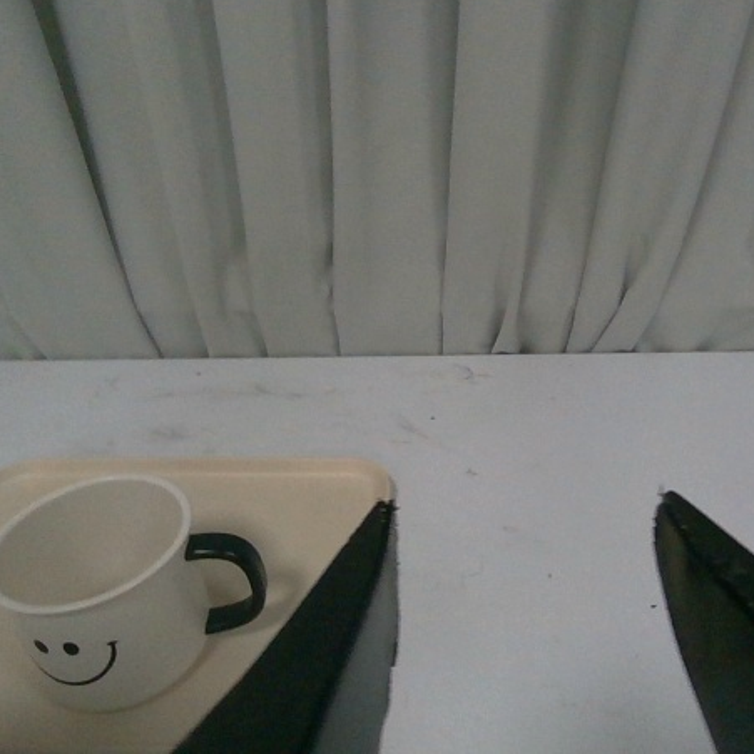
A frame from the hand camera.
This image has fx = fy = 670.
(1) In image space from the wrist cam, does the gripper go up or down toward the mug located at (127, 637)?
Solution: down
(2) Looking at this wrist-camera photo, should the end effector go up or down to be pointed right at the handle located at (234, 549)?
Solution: down
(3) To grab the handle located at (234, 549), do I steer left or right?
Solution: left
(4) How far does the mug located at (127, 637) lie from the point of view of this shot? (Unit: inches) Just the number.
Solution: 11.6
